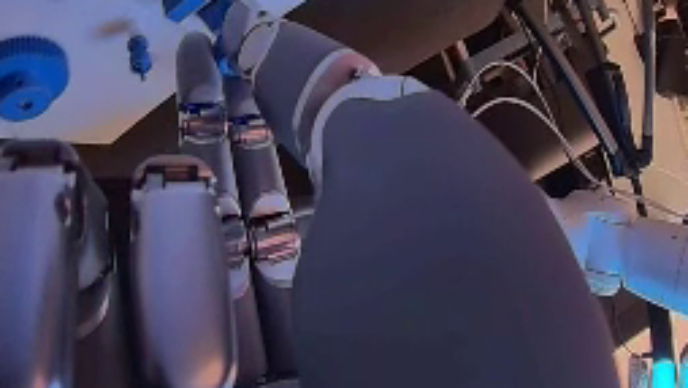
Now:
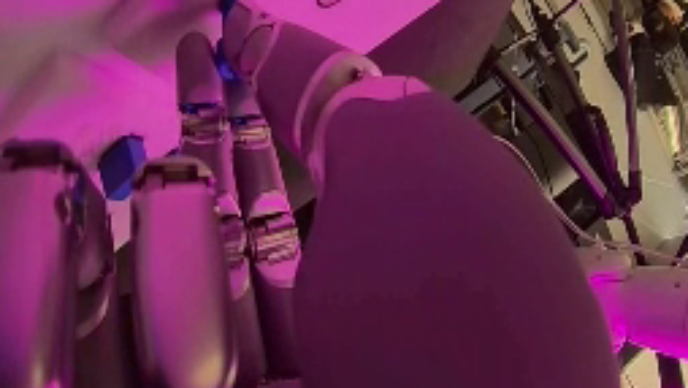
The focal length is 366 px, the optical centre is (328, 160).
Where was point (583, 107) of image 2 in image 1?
[603, 64]
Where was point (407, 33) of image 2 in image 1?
out of view
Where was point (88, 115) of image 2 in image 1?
out of view
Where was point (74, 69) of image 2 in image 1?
out of view
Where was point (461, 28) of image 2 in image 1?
out of view
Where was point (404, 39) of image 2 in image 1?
out of view
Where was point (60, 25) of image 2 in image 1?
out of view
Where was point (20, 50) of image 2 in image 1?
out of view
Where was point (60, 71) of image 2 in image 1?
out of view
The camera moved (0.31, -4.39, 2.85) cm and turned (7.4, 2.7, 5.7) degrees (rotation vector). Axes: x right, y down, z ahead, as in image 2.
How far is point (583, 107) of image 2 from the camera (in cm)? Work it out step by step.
In image 1: (603, 64)
Lens distortion: too large to triangulate
Estimated depth: about 65.3 cm
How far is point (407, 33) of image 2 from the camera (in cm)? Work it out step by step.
In image 1: out of view, so can't triangulate
Estimated depth: about 28.5 cm
